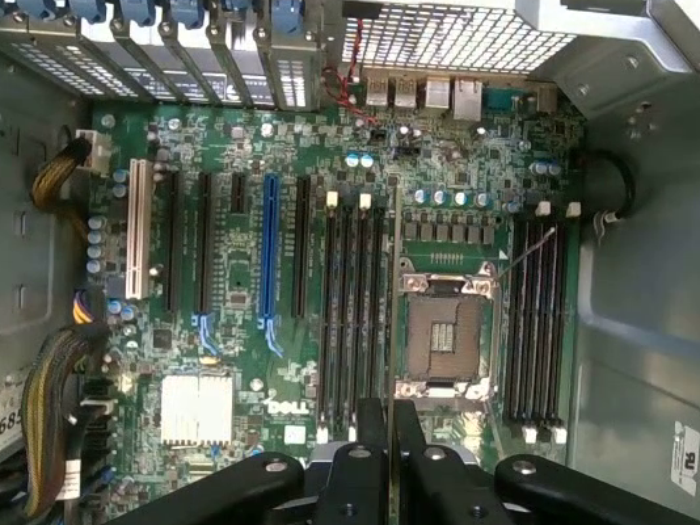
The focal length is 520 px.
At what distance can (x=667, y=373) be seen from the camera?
25.8 centimetres

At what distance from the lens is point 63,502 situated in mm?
287

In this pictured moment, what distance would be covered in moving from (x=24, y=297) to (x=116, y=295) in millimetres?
58

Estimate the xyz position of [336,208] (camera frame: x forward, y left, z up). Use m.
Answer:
(0.330, 0.009, 0.035)

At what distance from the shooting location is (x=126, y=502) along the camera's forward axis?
1.098ft

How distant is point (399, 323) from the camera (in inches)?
13.38

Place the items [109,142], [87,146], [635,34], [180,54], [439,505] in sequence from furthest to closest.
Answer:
[109,142], [87,146], [180,54], [635,34], [439,505]

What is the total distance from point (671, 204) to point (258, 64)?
0.713 ft

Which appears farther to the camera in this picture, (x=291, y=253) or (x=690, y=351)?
(x=291, y=253)

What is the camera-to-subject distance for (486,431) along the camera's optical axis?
346 millimetres

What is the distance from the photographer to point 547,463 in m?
0.103

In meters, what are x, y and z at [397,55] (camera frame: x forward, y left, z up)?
(0.276, -0.026, 0.111)

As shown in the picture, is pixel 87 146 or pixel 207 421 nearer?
pixel 87 146

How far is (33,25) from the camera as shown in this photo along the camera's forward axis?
0.214 metres

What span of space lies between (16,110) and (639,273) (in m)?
0.342

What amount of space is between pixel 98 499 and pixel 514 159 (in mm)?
351

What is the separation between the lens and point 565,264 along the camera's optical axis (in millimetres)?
344

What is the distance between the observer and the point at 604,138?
1.054ft

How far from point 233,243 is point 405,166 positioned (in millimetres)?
122

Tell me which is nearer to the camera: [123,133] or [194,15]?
[194,15]

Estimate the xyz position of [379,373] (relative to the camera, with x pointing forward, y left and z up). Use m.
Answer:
(0.339, -0.019, -0.073)

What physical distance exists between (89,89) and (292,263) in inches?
6.26

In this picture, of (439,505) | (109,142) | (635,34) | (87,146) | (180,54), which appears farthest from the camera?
(109,142)
